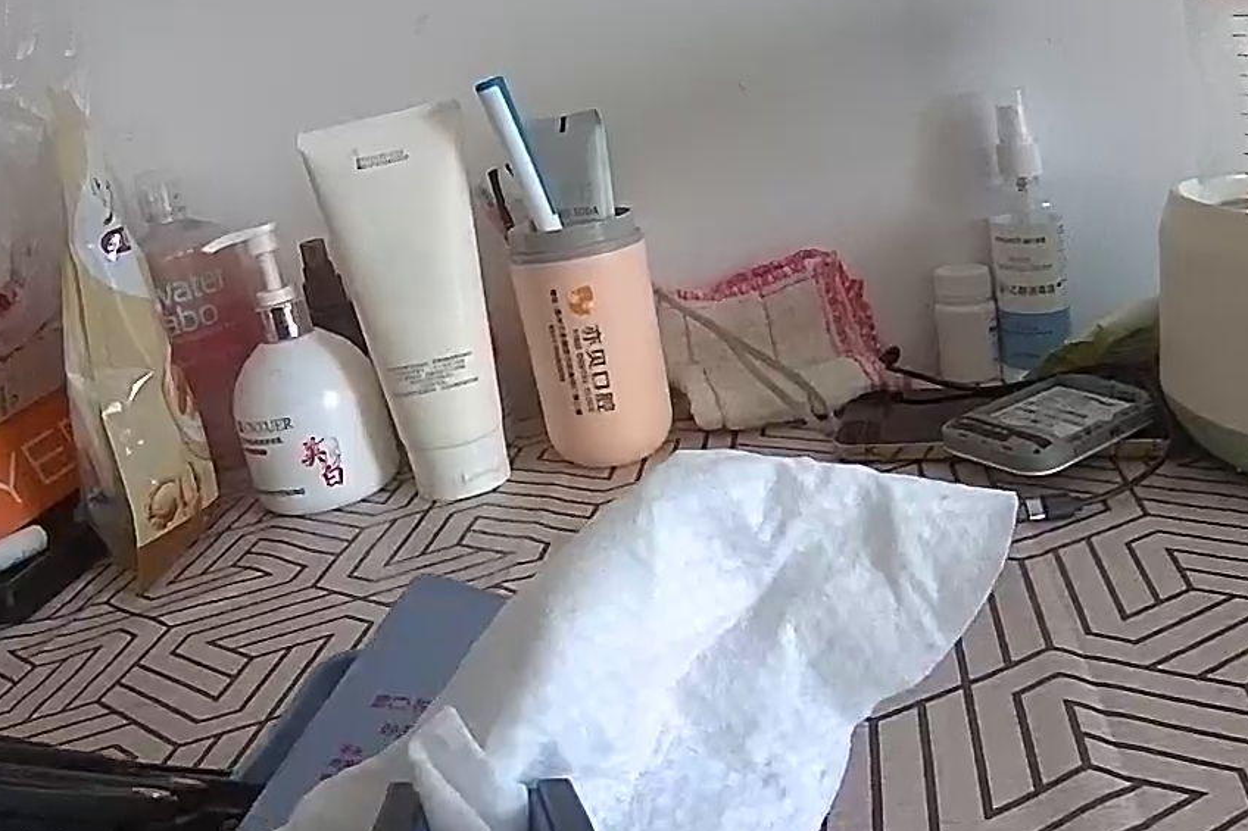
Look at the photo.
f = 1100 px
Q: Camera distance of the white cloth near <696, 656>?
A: About 15.2 centimeters
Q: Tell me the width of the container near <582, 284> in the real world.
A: About 5.9 centimeters
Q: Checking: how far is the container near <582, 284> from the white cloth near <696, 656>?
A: About 34.3 centimeters
